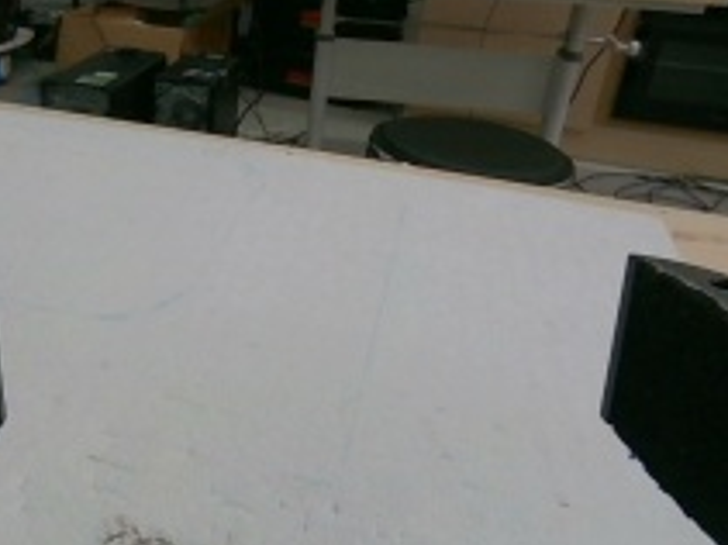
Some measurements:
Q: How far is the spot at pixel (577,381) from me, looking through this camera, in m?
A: 0.267 m
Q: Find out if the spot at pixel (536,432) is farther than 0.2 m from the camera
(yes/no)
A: yes
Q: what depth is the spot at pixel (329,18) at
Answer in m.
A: 1.659 m
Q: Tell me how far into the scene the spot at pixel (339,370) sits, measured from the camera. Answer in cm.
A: 24.9 cm
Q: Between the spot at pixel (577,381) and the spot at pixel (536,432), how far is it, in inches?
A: 1.4 in
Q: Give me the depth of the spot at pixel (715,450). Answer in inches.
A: 3.6 in
